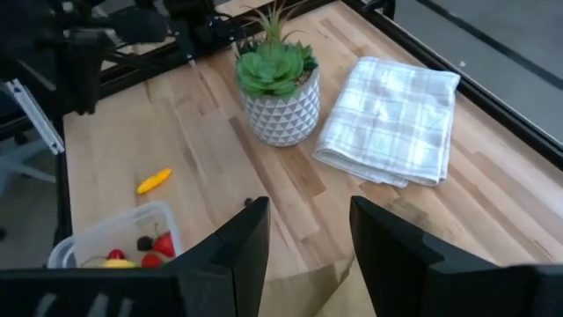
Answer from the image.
**Would the test x > width / 2 evaluate to true for the small dark berry seen at (145, 240)?**
No

**Rotating the image by a half turn, which half holds the small dark berry seen at (145, 240), left or right?**
Right

**Gripper's trailing side when heading for the red berry seen at (116, 254), camera view: right or left?**
Right

